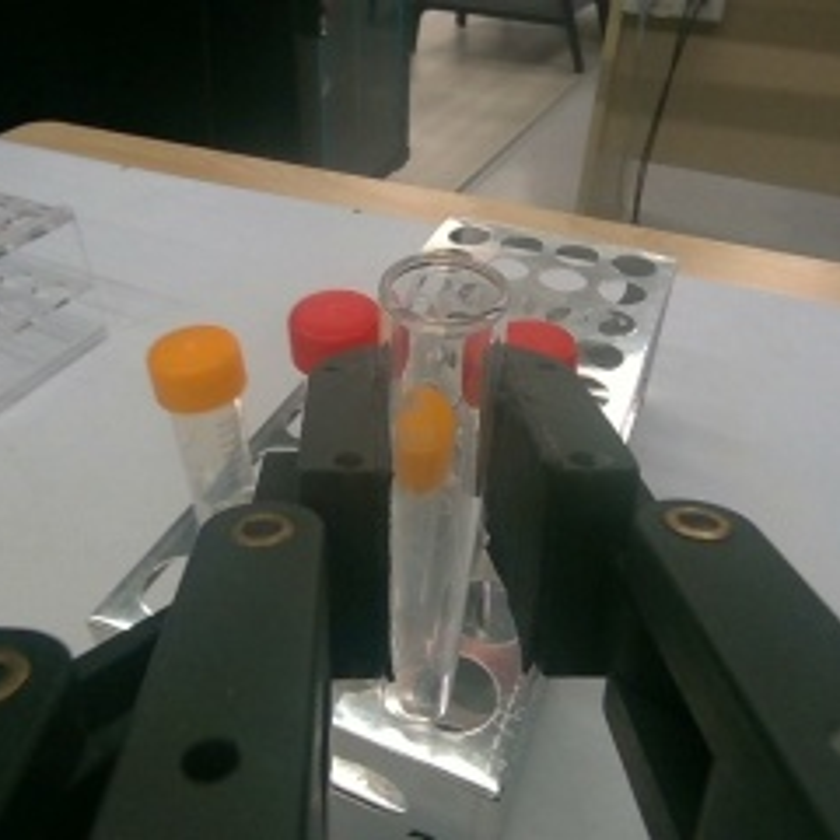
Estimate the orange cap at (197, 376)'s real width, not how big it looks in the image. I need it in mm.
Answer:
roughly 19 millimetres
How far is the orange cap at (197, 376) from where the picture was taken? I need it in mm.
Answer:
roughly 164 millimetres
